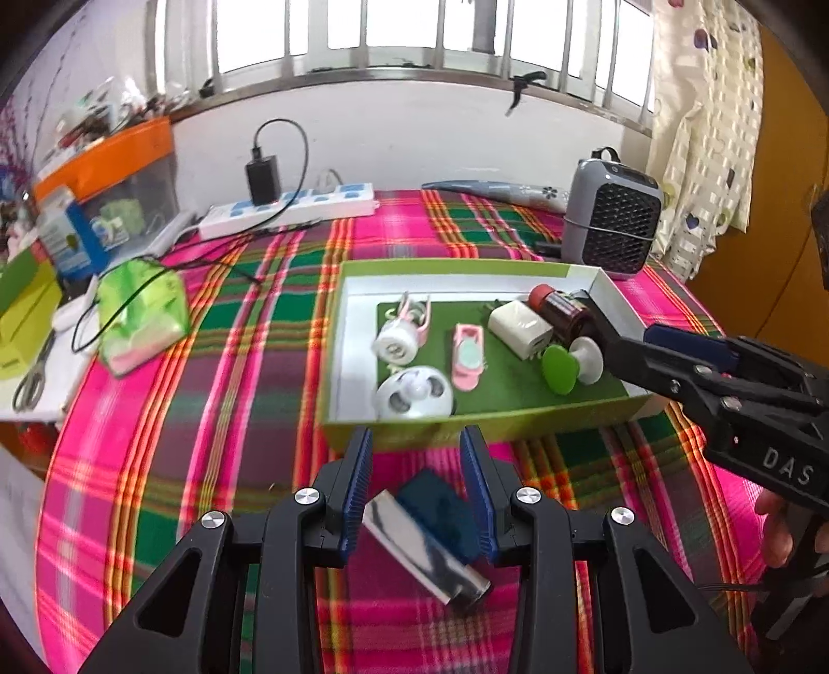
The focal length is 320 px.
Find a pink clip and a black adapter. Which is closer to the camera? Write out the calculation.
Pink clip: pixel (467, 342), depth ≈ 20.4 cm
Black adapter: pixel (263, 174), depth ≈ 34.1 cm
Compare the depths: 20.4 < 34.1
Answer: pink clip
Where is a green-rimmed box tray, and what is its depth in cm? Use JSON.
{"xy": [349, 392], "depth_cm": 20.1}
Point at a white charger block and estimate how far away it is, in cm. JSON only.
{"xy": [349, 199], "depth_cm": 37.7}
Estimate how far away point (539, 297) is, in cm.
23.7
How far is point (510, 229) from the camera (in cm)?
37.9
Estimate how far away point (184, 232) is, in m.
0.380
